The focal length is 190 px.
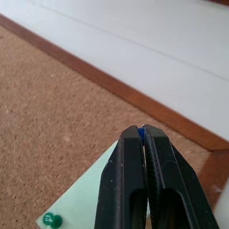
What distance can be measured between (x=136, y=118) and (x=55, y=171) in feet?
0.326

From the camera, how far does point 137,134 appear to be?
0.083m

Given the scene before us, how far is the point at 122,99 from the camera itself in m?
0.226

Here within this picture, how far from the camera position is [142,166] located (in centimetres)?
6.5

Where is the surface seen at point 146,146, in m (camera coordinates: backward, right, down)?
(-0.080, 0.014, 0.014)

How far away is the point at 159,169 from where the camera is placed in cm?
6.3

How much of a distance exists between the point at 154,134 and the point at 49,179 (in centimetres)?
11.9

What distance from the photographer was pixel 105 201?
0.190ft

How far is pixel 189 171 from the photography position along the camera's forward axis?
0.064 m

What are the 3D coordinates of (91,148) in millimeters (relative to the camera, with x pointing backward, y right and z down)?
(-180, -22, 33)

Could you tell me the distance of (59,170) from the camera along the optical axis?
0.547 ft

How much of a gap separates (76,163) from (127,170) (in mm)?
117

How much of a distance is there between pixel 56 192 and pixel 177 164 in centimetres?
12.3

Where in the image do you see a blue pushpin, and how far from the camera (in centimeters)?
[141,131], 9.0 centimeters

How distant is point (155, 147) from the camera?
0.071 meters
